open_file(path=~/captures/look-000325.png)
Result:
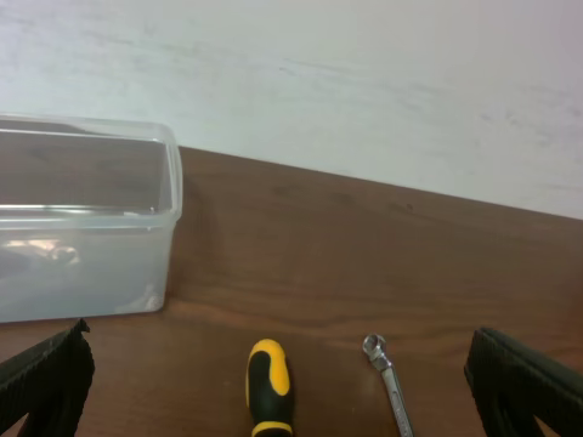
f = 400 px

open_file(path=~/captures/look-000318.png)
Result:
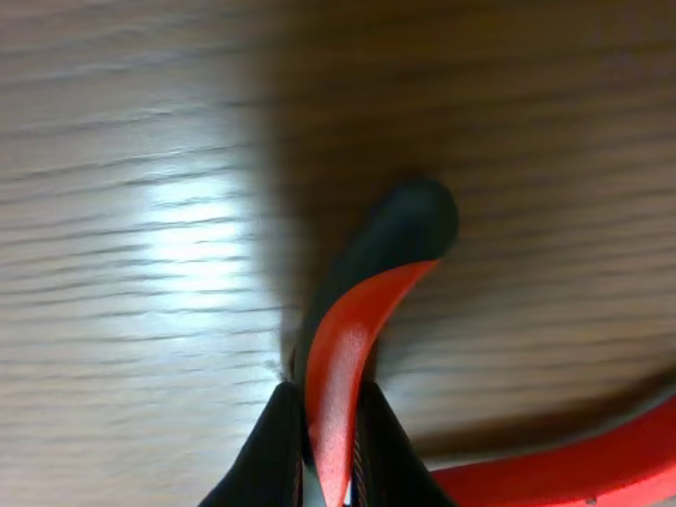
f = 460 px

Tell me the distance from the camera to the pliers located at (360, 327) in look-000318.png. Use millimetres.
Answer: 80 mm
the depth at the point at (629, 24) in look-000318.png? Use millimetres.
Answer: 65 mm
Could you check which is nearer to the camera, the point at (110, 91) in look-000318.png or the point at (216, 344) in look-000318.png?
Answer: the point at (110, 91) in look-000318.png
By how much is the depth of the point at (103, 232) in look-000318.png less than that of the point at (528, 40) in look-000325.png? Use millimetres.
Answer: 436 mm
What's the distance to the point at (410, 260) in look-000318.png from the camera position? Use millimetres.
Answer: 76 mm
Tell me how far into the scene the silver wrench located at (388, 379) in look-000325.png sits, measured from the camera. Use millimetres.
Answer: 307 mm
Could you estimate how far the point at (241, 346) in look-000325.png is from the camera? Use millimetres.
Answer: 308 mm
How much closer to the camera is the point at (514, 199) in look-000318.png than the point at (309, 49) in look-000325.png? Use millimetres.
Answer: 448 mm
